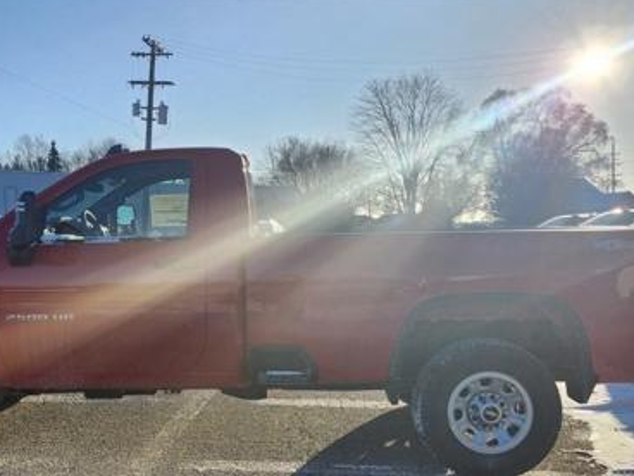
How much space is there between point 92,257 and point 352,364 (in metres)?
1.79

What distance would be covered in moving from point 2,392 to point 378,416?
118 inches

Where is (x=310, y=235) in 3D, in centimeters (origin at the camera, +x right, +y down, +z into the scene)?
(-5, -1, 470)

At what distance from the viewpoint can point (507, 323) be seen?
471cm

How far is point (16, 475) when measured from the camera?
14.2ft

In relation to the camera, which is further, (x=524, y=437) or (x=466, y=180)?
(x=466, y=180)

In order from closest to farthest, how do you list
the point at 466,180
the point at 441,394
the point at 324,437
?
the point at 441,394 < the point at 324,437 < the point at 466,180

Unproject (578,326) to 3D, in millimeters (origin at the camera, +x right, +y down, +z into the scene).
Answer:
(1574, 549, 4630)

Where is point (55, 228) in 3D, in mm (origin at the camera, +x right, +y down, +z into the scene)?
(-1696, -66, 4551)

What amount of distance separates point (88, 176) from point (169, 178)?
53 cm

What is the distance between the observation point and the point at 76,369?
14.8ft

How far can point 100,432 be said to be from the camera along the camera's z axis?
5.30 m

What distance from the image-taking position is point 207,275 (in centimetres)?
454

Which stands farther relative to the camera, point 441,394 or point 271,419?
point 271,419

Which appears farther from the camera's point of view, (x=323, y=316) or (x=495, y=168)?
(x=495, y=168)

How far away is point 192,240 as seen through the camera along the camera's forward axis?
182 inches

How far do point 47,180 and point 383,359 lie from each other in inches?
2129

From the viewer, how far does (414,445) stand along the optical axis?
17.4 ft

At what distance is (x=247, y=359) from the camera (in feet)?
15.1

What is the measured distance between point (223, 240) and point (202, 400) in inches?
89.9

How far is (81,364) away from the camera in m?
4.50

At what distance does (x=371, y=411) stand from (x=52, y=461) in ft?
8.94

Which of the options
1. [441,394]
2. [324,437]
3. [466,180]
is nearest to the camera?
[441,394]
